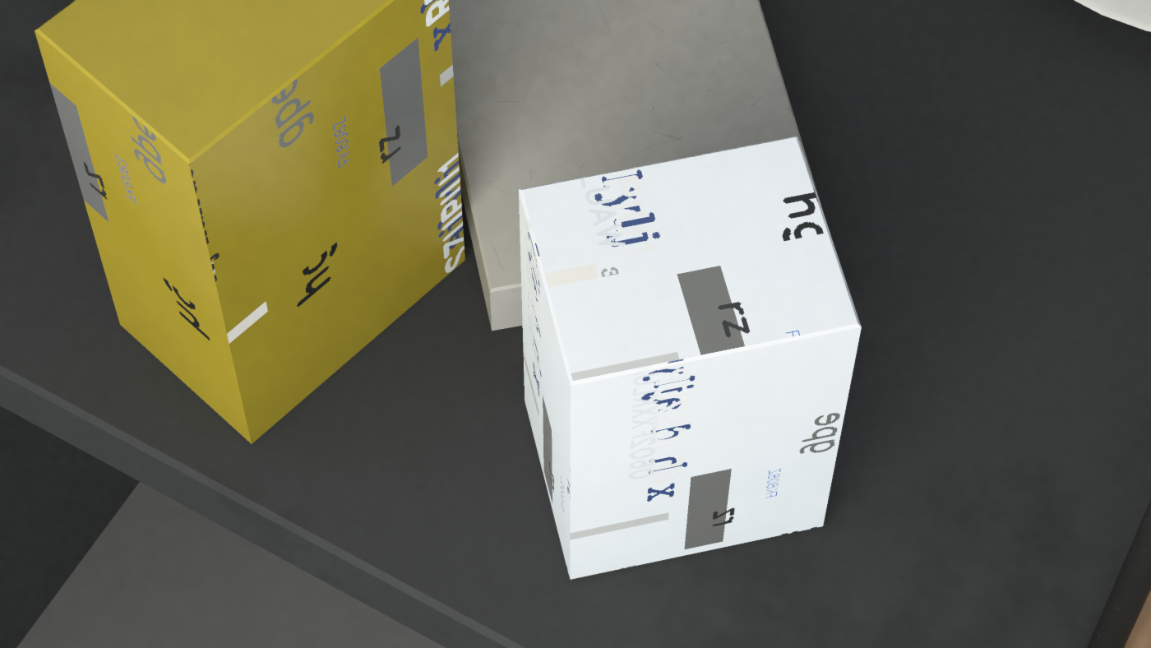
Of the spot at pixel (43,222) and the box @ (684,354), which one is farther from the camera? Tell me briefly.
the spot at pixel (43,222)
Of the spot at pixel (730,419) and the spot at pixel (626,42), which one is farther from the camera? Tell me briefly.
the spot at pixel (626,42)
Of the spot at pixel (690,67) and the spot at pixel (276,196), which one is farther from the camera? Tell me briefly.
the spot at pixel (690,67)
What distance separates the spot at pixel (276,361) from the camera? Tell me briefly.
Roughly 78.1 cm.
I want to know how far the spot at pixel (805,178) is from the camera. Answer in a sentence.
That's 71.0 cm.
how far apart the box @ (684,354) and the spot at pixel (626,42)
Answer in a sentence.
I'd say 19.7 cm.
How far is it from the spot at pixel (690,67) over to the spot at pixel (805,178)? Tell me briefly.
Approximately 14.6 cm.
